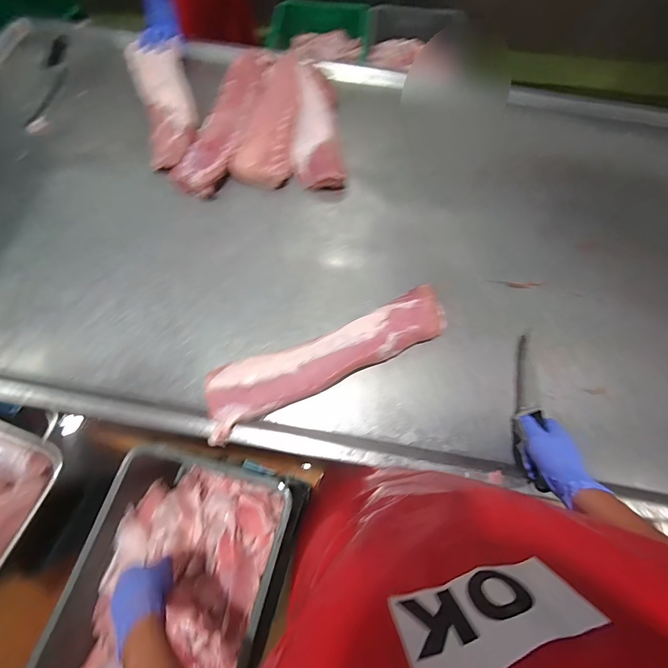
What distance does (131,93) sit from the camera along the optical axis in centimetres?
102.8

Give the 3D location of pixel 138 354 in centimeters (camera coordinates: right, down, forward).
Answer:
(-40.5, 4.2, 70.3)

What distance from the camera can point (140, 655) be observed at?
39.5 centimetres

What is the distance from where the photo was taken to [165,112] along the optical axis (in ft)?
2.905

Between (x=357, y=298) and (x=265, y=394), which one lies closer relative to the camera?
(x=265, y=394)

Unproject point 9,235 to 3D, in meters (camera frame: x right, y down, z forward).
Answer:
(-0.780, -0.238, 0.817)

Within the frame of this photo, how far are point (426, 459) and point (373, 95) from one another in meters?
1.027

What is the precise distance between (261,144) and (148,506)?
2.983ft

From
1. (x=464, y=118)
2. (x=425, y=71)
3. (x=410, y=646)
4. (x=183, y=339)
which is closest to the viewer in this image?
(x=410, y=646)

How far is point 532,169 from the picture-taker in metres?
0.918

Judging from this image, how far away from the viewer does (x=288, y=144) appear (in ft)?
2.896

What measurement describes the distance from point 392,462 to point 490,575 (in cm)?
42.3

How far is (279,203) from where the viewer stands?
0.858m

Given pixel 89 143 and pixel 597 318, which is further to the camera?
pixel 89 143

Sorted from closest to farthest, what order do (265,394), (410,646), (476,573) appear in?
(410,646) → (476,573) → (265,394)

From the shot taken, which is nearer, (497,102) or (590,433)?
(590,433)

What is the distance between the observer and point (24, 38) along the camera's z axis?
0.989 meters

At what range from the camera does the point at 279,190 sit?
0.869 meters

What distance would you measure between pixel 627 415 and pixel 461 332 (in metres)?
0.366

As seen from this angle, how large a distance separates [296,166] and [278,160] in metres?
0.049

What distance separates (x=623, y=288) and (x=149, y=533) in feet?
3.977

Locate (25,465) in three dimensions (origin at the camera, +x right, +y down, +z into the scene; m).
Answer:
(-0.714, 0.304, 0.788)

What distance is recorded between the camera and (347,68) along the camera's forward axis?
1.102 meters
